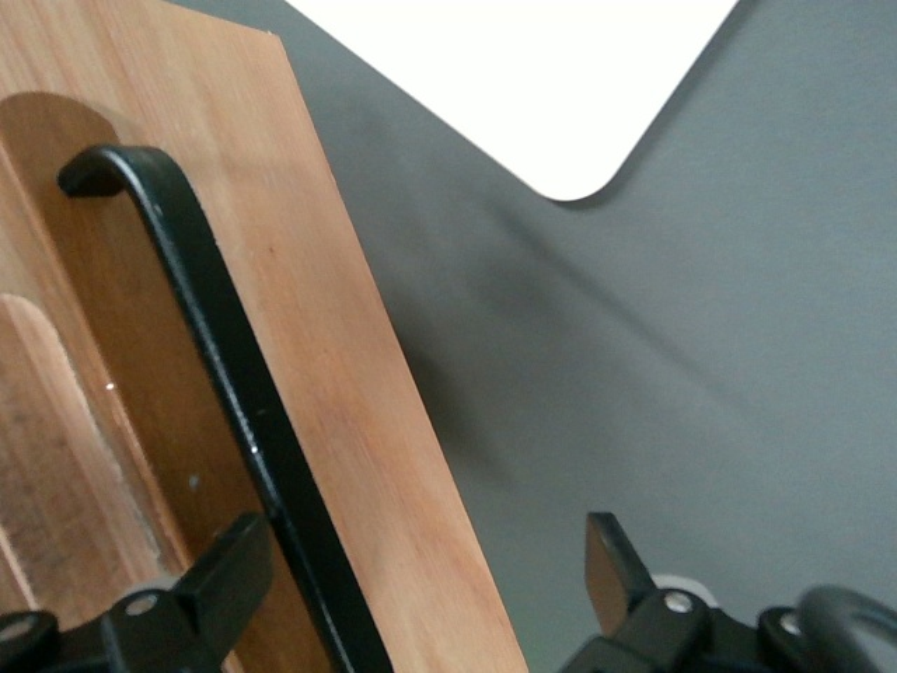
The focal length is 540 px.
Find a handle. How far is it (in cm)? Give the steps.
Position in the image: (237, 405)
Endpoints: (101, 144), (376, 626)
Span in pixels = sqrt((376 - 101)^2 + (626 - 144)^2) = 555 px
Physical span: about 14.1 cm
Depth = focal length * physical span / span in pixels = 540 * 14.1 / 555 = 13.7 cm
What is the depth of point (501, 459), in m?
0.432
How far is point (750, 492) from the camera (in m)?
0.345
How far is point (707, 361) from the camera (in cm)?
33.6
